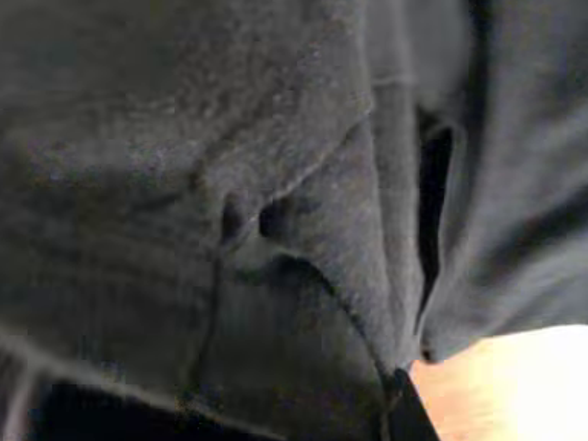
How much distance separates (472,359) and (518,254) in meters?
0.084

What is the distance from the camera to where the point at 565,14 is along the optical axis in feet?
0.642

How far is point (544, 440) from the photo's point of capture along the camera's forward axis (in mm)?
327

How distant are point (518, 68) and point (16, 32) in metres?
0.193

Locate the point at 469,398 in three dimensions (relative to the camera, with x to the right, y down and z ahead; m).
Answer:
(0.113, 0.115, 0.306)

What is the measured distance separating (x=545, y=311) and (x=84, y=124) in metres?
0.248

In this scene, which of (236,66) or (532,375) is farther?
(532,375)

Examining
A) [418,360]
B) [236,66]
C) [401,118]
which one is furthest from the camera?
[418,360]

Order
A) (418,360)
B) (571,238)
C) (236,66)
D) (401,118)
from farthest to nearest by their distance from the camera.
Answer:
(418,360)
(571,238)
(401,118)
(236,66)

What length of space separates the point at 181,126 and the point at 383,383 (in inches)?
4.67

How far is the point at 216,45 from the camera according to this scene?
178 mm

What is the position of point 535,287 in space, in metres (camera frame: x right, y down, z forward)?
(0.131, 0.037, 0.255)

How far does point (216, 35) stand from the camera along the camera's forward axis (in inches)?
7.03

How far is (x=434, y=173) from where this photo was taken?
22.7 centimetres

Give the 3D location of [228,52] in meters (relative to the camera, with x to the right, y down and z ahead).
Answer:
(-0.022, -0.058, 0.178)

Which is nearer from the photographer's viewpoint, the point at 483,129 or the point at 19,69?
the point at 19,69

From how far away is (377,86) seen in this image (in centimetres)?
20.0

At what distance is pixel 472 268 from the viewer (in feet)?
0.820

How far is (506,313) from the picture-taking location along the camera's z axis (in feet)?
0.873

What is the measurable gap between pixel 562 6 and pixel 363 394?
194mm

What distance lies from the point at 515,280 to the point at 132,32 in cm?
20.8

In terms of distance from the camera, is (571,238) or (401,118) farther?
(571,238)

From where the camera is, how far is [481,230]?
0.238 meters
